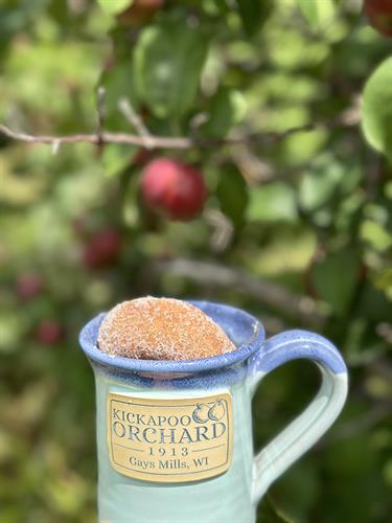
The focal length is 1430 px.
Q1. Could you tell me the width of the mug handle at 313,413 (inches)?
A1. 1.9 inches

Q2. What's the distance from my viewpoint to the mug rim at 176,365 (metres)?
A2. 0.709 metres

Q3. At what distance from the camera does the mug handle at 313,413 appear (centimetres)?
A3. 76.4 centimetres

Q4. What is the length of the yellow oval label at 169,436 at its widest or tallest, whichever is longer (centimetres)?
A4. 6.4 centimetres

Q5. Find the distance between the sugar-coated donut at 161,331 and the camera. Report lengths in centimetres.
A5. 73.4 centimetres

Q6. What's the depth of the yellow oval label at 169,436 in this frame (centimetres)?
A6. 72.6 centimetres

